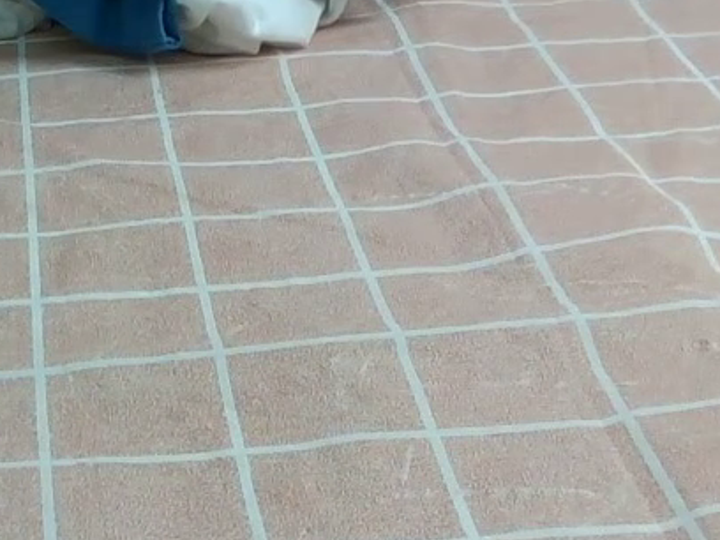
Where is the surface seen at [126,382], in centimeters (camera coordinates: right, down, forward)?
(-6.0, 2.9, 40.8)

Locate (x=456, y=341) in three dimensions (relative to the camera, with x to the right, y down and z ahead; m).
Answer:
(0.025, 0.019, 0.435)

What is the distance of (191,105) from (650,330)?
19.0 cm

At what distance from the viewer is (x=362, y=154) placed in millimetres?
529

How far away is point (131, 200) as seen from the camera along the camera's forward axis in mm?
494

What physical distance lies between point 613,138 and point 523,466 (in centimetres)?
18.6

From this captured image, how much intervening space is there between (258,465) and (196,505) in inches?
0.83

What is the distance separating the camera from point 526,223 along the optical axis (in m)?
0.495

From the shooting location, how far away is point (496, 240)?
48.5 cm

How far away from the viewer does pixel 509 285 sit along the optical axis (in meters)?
0.463

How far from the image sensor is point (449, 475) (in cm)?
38.4

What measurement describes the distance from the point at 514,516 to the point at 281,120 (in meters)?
0.217

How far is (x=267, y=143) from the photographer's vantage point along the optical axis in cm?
53.4

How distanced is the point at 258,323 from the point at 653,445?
0.354 feet

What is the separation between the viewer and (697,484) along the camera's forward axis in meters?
0.387

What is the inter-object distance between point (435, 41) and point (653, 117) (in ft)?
0.309

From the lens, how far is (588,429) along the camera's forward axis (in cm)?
40.4

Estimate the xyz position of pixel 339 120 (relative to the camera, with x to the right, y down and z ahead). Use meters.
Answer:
(-0.007, -0.051, 0.553)
